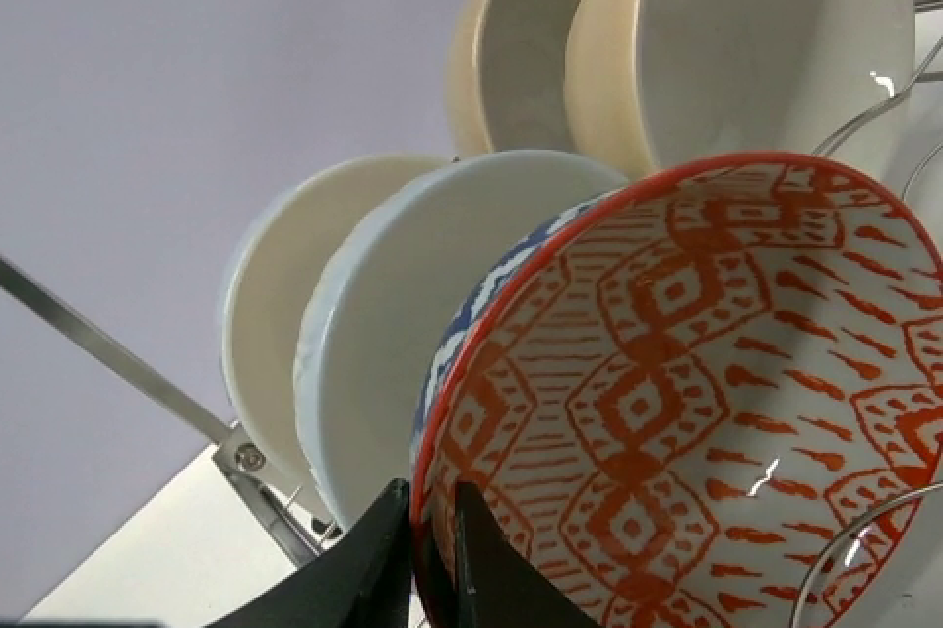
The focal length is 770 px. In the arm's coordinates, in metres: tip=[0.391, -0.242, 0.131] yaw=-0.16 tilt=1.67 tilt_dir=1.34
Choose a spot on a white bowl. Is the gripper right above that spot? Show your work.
White bowl: pixel (388, 292)
Spot straight below the gripper: (437, 486)
Gap right in the picture ≈ -0.004 m
Gap up in the picture ≈ 0.050 m
Picture right, in the arm's axes = (cos(yaw), sin(yaw)) = (cos(-0.16), sin(-0.16)) = (0.987, -0.159)
Picture up, in the arm's axes = (-sin(yaw), cos(yaw)) = (0.159, 0.987)
Move = gap right · picture right + gap up · picture up = -0.004 · (0.987, -0.159) + 0.050 · (0.159, 0.987) = (0.004, 0.050) m
Target = tip + move = (0.391, -0.242) + (0.004, 0.050) = (0.395, -0.192) m
Distance to move = √(0.004² + 0.050²) = 0.050 m
Lined up (within 0.02 m)? 0.050 ≥ 0.02, so no
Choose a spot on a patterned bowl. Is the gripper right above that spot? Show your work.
Patterned bowl: pixel (699, 371)
Spot straight below the gripper: (437, 486)
Gap right in the picture ≈ 0.045 m
Gap up in the picture ≈ 0.041 m
Picture right, in the arm's axes = (cos(yaw), sin(yaw)) = (cos(-0.16), sin(-0.16)) = (0.987, -0.159)
Picture up, in the arm's axes = (-sin(yaw), cos(yaw)) = (0.159, 0.987)
Move = gap right · picture right + gap up · picture up = 0.045 · (0.987, -0.159) + 0.041 · (0.159, 0.987) = (0.051, 0.033) m
Target = tip + move = (0.391, -0.242) + (0.051, 0.033) = (0.442, -0.209) m
Distance to move = √(0.051² + 0.033²) = 0.061 m
Lined up (within 0.02 m)? 0.061 ≥ 0.02, so no
